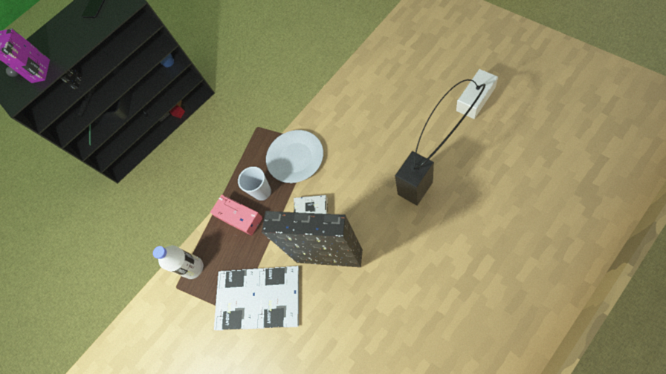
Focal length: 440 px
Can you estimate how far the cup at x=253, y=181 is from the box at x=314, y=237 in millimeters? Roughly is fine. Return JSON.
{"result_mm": 426}
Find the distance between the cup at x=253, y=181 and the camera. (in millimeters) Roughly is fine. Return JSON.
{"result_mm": 1299}
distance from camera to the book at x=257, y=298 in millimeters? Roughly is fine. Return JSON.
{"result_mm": 1179}
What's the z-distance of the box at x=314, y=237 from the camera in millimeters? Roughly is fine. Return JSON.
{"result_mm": 941}
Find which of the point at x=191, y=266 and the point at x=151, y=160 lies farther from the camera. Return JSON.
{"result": "point at x=151, y=160"}
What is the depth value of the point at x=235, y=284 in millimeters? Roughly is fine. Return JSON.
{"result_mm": 1206}
